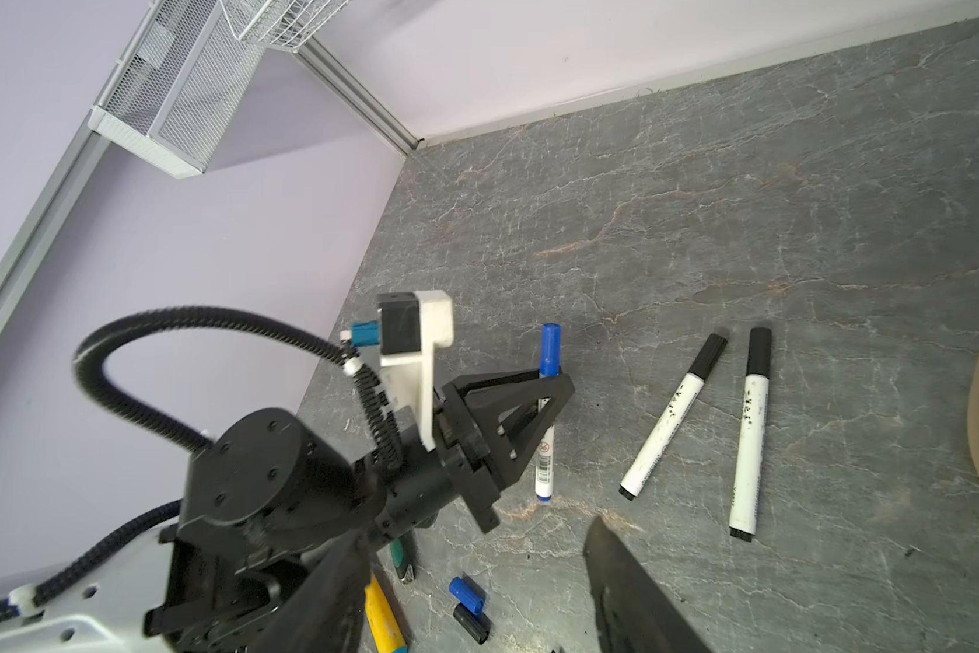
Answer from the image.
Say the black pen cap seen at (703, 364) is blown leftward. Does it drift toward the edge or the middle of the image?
the middle
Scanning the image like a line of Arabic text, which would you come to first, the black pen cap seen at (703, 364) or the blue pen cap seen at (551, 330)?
the black pen cap
